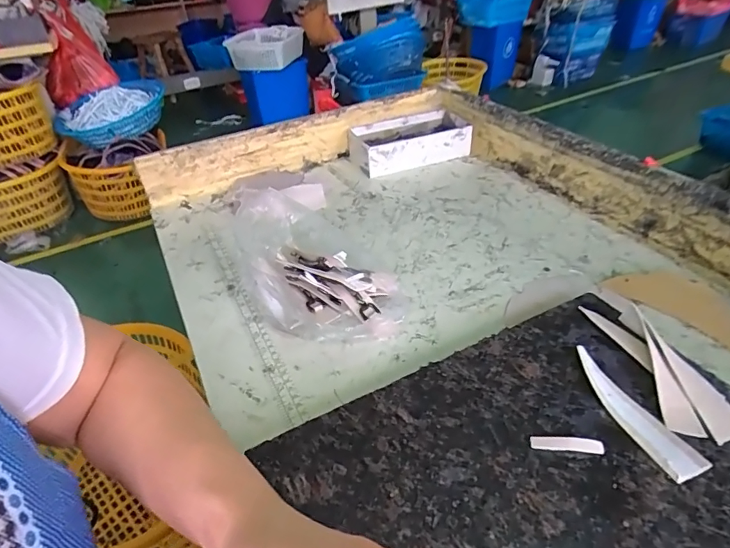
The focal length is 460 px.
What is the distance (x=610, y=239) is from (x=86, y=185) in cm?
218.6

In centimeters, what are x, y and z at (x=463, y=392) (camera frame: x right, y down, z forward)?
(8.0, 9.6, 37.4)

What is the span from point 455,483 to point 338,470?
0.082 metres

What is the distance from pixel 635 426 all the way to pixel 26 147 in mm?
2504

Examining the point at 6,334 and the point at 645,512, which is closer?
the point at 6,334

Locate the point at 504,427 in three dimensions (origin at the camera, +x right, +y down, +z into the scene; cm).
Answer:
(10.5, 11.6, 34.6)

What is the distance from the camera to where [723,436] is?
0.326 metres

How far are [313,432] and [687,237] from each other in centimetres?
47.6

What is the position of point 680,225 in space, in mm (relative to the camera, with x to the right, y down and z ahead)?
(365, -56, 531)

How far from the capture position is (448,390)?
14.81 inches

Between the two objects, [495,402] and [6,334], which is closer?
[6,334]

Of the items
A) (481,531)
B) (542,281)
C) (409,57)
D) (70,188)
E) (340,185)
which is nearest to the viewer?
(481,531)

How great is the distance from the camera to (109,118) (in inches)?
85.83

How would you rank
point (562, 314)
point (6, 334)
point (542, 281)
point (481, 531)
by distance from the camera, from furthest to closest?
point (542, 281) > point (562, 314) > point (481, 531) > point (6, 334)

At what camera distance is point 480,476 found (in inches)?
12.47

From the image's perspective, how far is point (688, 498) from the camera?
0.296 m

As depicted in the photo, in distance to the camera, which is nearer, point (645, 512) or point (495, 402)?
point (645, 512)

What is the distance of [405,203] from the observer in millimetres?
666

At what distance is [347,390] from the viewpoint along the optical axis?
0.409m

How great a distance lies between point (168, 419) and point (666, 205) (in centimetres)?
56.3

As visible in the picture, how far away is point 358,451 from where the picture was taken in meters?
0.337

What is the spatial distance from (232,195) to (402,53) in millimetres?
2484

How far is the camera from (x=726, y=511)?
28.9cm
